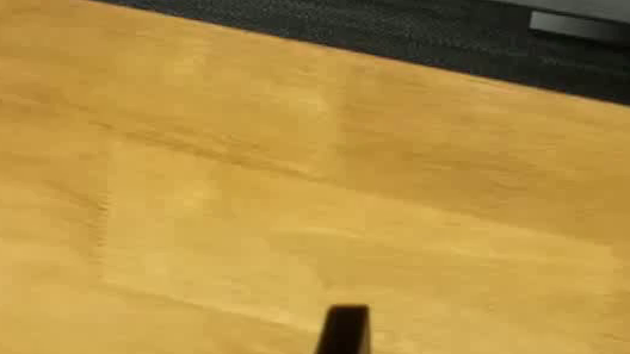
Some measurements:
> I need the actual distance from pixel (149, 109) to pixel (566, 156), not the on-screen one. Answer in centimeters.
22.1 cm.
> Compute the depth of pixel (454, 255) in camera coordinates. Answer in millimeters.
435 mm.
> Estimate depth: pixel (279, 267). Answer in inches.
18.4 in.
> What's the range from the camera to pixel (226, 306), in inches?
18.8 in.
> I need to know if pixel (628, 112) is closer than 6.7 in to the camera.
Nope.
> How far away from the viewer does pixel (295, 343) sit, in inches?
18.4 in.
